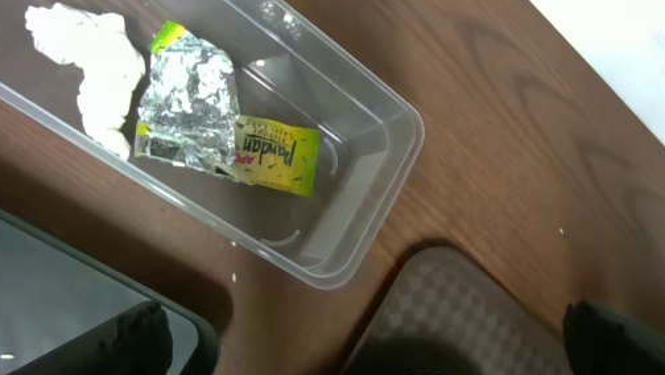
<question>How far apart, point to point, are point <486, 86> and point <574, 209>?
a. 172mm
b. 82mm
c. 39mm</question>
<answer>a.</answer>
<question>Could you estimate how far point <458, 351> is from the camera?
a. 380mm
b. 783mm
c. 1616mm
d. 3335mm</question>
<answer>a.</answer>
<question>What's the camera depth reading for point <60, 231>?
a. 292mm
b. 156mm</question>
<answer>a.</answer>
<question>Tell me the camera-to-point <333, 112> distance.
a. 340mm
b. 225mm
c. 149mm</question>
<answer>a.</answer>
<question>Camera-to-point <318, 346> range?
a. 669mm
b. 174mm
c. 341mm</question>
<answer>c.</answer>
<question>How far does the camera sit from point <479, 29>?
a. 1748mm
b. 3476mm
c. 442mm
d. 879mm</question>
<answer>c.</answer>
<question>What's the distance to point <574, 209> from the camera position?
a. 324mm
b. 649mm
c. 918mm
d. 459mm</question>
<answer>d.</answer>
